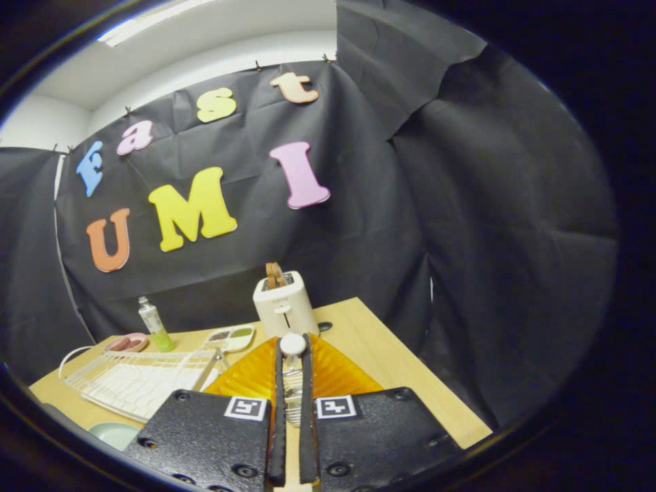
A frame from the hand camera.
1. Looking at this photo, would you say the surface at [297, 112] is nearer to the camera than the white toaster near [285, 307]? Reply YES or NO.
NO.
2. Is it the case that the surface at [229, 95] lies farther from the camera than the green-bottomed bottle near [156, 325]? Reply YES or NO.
YES.
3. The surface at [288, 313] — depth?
44.5 cm.
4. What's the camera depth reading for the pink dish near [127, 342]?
46.3 cm.
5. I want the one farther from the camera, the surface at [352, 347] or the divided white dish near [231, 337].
The divided white dish near [231, 337].
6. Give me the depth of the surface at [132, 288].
64.1 cm.
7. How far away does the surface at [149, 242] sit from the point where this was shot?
67.4 cm.
